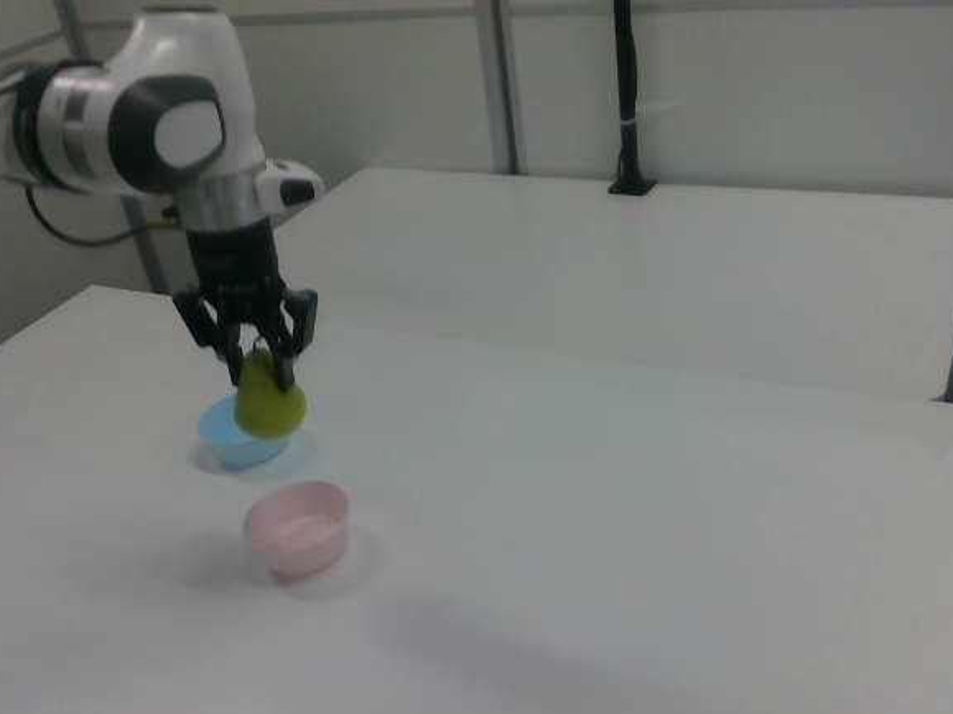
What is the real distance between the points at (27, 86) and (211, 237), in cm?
18.7
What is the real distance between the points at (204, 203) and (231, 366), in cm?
18.7
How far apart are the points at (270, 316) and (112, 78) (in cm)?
26.5
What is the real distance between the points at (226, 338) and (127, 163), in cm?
24.8
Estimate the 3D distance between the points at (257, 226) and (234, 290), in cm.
6.9
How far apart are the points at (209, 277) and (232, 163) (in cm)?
11.0
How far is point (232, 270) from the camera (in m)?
0.890
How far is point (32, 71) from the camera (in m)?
0.781
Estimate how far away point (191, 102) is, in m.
0.763
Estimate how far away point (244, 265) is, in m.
0.891
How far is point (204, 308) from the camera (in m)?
0.972
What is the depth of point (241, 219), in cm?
86.5
